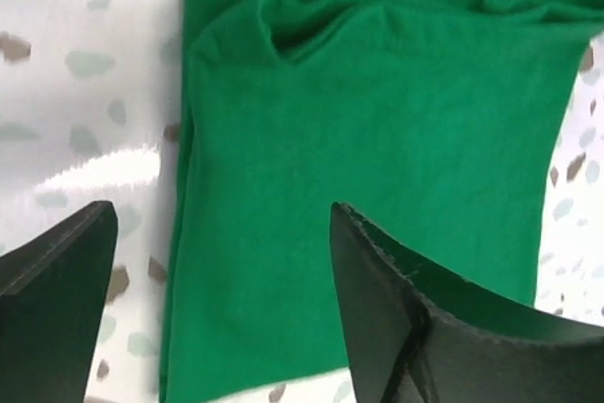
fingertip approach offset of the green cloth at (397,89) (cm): 8.5
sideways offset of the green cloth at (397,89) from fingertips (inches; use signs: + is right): 2.9
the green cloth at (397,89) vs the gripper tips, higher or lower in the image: higher
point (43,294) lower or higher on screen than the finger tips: lower
